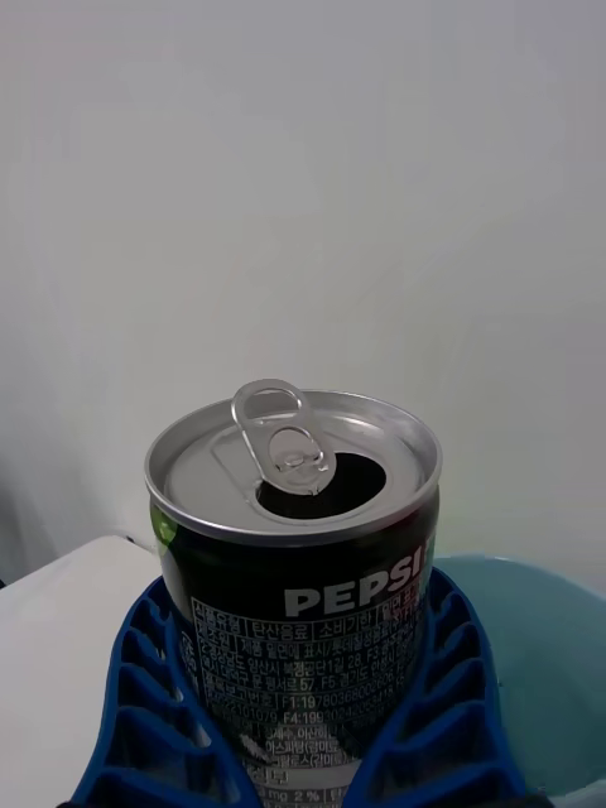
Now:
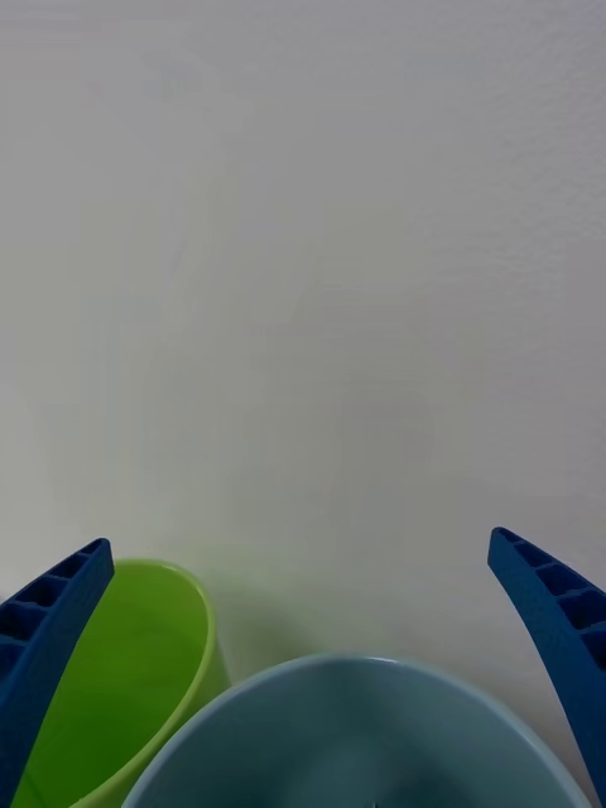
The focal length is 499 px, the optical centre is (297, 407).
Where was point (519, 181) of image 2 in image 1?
out of view
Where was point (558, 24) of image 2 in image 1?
out of view
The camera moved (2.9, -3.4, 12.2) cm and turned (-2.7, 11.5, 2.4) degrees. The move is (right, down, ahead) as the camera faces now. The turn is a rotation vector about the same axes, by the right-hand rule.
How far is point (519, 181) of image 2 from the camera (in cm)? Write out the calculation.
In image 1: out of view, so can't triangulate
Depth ≈ 22.0 cm
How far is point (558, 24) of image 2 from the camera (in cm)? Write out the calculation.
In image 1: out of view, so can't triangulate
Depth ≈ 19.9 cm
